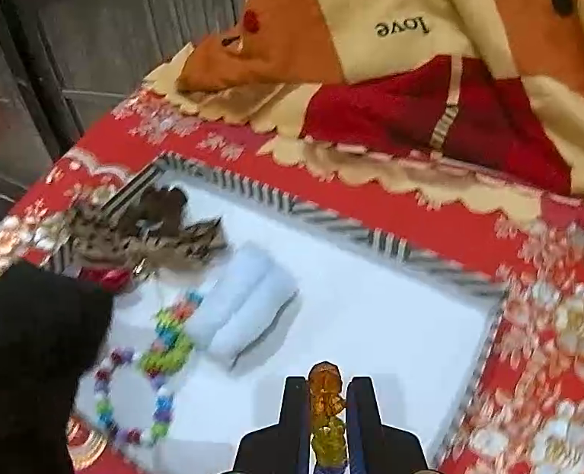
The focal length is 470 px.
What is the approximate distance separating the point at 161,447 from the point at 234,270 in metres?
0.13

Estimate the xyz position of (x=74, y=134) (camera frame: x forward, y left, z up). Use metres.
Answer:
(1.258, 0.641, 0.310)

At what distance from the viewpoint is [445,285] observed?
0.33 meters

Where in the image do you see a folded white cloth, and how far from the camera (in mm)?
(249,312), 308 mm

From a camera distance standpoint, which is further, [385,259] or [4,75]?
[4,75]

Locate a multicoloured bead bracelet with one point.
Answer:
[131,403]

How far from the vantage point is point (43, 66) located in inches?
43.14

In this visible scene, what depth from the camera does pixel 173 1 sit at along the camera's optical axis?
0.79 m

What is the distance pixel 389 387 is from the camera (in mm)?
295

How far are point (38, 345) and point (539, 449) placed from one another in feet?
0.95

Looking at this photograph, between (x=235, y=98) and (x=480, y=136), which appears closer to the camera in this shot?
(x=480, y=136)

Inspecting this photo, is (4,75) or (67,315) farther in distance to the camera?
(4,75)

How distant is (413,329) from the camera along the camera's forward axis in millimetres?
322

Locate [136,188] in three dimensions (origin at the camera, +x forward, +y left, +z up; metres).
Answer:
(0.418, 0.144, 0.046)

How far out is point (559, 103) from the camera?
0.39m

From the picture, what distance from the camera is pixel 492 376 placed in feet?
0.96

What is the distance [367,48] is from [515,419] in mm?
402

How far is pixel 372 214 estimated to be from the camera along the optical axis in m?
0.41

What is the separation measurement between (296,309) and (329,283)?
3.3cm
